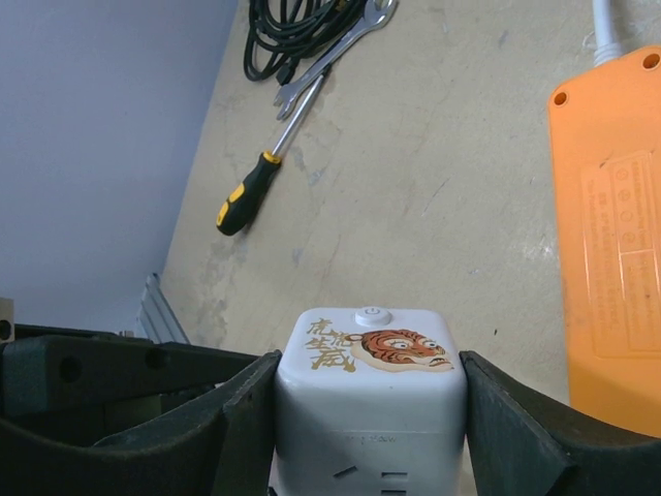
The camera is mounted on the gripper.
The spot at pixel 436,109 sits 28.9 cm from the camera.
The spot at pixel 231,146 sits 55.5 cm from the camera.
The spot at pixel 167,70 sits 62.9 cm from the camera.
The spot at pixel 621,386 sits 15.0 cm from the camera.
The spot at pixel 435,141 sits 28.5 cm from the camera.
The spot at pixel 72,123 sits 60.3 cm from the camera.
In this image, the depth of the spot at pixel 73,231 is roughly 64.8 cm.
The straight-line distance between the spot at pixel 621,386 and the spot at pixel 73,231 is 67.7 cm.
